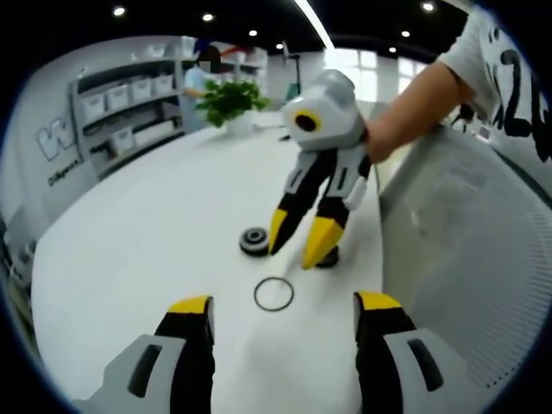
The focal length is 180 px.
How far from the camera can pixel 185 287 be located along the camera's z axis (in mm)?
192

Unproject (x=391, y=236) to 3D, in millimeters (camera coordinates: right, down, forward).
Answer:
(192, 43, 278)

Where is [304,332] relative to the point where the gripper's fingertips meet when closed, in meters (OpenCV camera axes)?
(0.019, 0.058, 0.033)

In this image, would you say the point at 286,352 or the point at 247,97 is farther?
the point at 247,97

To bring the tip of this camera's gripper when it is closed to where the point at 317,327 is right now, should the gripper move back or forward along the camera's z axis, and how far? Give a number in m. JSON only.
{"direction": "forward", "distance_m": 0.037}

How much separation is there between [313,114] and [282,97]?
498.3 cm

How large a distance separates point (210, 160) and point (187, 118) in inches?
72.08

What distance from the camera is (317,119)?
15.7cm

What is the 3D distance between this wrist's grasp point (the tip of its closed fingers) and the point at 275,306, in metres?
0.07

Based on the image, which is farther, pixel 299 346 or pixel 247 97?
pixel 247 97

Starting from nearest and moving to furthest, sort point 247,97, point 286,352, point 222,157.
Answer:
point 286,352
point 222,157
point 247,97

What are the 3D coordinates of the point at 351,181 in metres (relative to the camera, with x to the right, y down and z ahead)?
(0.064, -0.028, 0.157)

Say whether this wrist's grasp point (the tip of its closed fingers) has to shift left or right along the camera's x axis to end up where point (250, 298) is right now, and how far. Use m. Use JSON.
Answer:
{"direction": "left", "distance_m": 0.037}

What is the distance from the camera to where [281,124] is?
1026 millimetres

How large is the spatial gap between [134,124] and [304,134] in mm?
2952

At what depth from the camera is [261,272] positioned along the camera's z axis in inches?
8.31

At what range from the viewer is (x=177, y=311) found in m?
0.07

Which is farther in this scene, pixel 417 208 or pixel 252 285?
pixel 417 208

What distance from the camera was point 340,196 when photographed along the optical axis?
158mm

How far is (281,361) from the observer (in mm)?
125

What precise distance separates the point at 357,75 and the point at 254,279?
5286mm

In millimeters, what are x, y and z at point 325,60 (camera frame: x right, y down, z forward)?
(1189, -4048, 3568)

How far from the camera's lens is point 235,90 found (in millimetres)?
678

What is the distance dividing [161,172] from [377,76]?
5.21 meters

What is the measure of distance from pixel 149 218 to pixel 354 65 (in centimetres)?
535.9

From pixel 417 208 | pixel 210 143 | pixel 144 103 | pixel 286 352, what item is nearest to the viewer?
pixel 286 352

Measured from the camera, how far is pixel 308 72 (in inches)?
153.77
